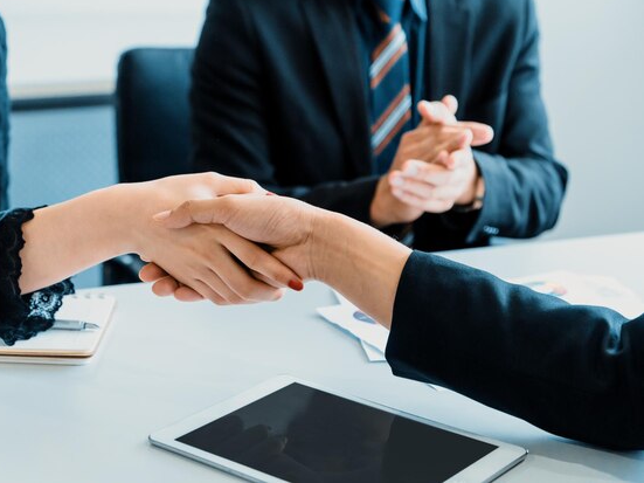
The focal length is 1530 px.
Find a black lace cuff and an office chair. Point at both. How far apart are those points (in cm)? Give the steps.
Black lace cuff: at (8, 292), depth: about 136.6 cm
Office chair: at (150, 128), depth: about 199.4 cm
Difference in the image plane: about 20.6 cm
Depth difference = 199.4 - 136.6 = 62.8 cm
Straight-line distance = sqrt(difference in the image plane^2 + depth difference^2) = sqrt(20.6^2 + 62.8^2) = 66.1 cm
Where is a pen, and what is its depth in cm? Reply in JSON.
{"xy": [55, 325], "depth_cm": 139.3}
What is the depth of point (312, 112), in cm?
191.5
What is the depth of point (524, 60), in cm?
198.8
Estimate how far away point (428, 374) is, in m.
1.222
